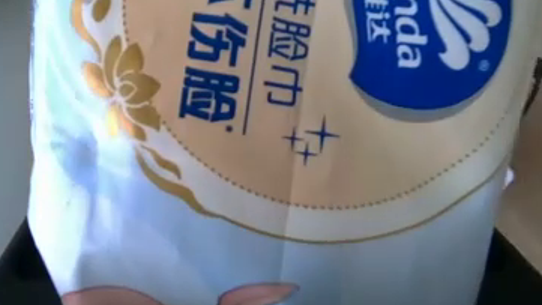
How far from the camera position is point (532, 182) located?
19.40 inches

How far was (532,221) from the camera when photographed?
0.475 meters

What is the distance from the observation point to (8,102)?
1412mm

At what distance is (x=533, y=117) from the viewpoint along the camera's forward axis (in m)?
0.522
